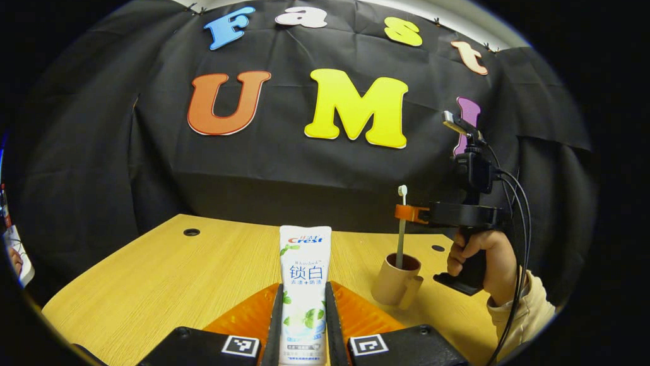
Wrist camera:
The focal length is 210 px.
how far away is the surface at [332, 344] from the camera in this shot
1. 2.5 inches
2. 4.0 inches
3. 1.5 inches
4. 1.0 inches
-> 1
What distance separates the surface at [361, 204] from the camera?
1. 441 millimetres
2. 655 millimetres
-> 2
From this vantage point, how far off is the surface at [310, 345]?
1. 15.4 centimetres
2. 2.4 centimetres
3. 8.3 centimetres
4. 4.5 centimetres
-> 3
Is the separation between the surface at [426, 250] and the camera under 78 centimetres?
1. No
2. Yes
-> 2
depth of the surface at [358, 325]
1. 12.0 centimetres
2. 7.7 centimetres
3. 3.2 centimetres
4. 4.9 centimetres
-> 2
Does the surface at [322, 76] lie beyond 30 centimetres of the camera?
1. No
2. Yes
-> 2
